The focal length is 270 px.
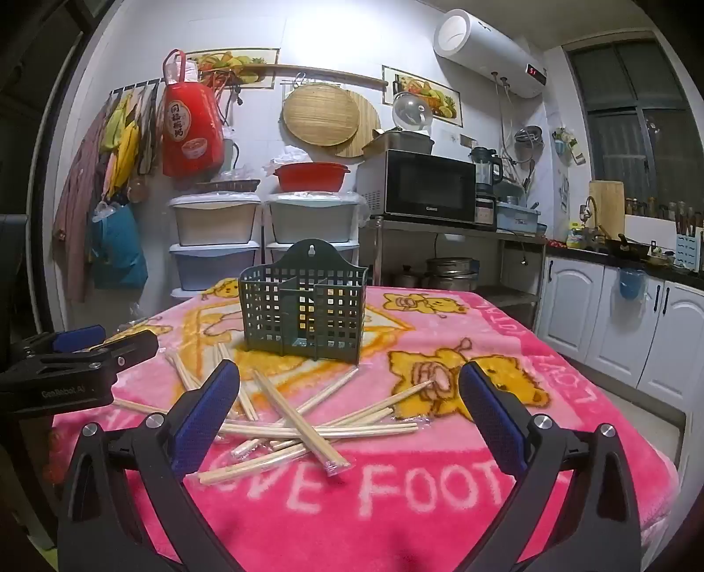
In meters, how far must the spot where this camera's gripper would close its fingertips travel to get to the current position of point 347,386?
0.191

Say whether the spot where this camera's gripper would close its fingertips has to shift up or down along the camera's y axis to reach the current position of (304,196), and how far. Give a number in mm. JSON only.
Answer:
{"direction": "up", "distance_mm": 354}

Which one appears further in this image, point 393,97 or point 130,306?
point 393,97

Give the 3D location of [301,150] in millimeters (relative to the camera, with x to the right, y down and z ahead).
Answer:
(-205, -596, 1040)

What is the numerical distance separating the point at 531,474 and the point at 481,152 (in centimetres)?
146.1

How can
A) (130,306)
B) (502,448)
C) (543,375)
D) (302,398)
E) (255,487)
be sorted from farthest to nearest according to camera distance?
1. (130,306)
2. (543,375)
3. (302,398)
4. (255,487)
5. (502,448)

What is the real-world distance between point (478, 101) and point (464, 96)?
0.454ft

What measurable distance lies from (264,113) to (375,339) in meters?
1.211

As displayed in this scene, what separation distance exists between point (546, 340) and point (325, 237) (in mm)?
1500

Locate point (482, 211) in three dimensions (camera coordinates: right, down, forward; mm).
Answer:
(640, -373, 1147)

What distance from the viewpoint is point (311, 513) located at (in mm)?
134

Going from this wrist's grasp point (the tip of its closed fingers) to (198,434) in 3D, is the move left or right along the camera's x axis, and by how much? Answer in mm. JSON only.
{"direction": "left", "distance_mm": 51}

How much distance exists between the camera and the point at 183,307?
0.555m

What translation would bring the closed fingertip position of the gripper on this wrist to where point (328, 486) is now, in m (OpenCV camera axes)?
(-0.016, 0.108, 0.030)

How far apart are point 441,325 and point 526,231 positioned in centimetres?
126.8

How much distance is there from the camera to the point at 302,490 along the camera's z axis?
0.154m

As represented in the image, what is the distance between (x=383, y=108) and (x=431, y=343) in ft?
4.493

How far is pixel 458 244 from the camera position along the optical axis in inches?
61.53

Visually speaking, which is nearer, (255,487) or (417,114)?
(255,487)

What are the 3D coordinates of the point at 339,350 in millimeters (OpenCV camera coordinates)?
(-13, 82, 360)

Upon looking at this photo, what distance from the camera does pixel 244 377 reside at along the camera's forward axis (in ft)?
1.005

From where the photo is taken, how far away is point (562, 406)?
22.3 cm

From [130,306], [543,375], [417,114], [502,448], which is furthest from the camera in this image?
[417,114]

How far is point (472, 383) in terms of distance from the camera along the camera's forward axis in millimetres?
96

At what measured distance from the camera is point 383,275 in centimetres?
133.5

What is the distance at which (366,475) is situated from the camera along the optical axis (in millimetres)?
171

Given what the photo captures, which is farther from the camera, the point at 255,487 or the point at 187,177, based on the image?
the point at 187,177
